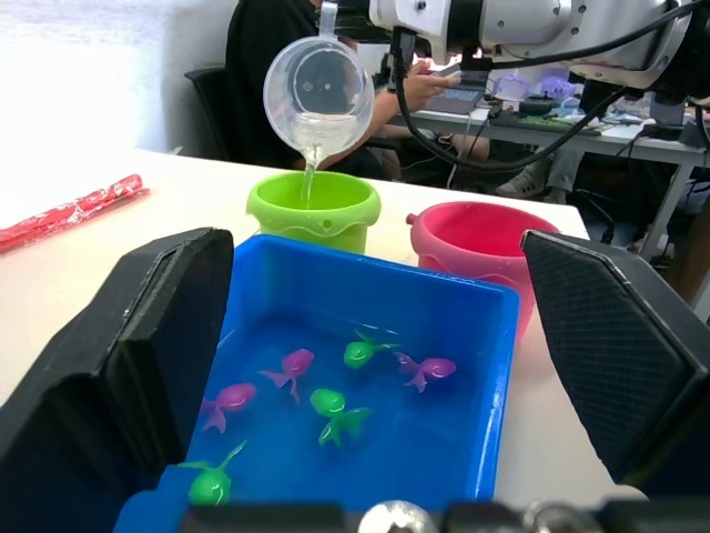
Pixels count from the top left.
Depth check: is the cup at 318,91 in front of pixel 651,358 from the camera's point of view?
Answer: No.
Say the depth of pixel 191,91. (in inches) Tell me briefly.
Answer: From where the picture was taken, pixel 191,91 is about 37.8 in away.
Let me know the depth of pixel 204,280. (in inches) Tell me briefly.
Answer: The distance from the camera to pixel 204,280 is 3.0 in.
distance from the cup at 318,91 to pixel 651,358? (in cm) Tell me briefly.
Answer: Going straight from the cup at 318,91 to pixel 651,358 covers 39.1 cm.
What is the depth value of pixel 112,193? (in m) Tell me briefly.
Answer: The depth of pixel 112,193 is 0.589 m.
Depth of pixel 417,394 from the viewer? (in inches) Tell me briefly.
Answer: Seen from the camera, pixel 417,394 lies at a depth of 11.3 in.
